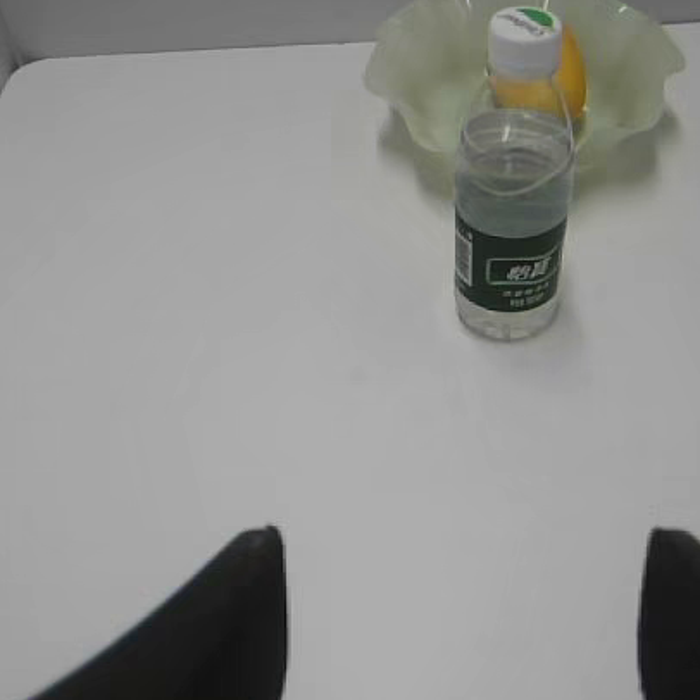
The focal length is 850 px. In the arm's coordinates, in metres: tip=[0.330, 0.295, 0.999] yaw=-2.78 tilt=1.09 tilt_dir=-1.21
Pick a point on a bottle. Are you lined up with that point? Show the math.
Bottle: at (516, 156)
Going straight down, the gripper lands: below the image
Error right in the image ≈ 0.029 m
Error up in the image ≈ 0.274 m
Image right, in the arm's axes = (cos(yaw), sin(yaw)) = (cos(-2.78), sin(-2.78)) = (-0.935, -0.354)
Image up, in the arm's axes = (-sin(yaw), cos(yaw)) = (0.354, -0.935)
Move = error right × image right + error up × image up = 0.029 × (-0.935, -0.354) + 0.274 × (0.354, -0.935) = (0.070, -0.266) m
Goal = tip + move = (0.330, 0.295) + (0.070, -0.266) = (0.400, 0.029) m
Distance to move = √(0.070² + (-0.266)²) = 0.275 m
Lined up (within 0.02 m)? 0.275 ≥ 0.02, so no
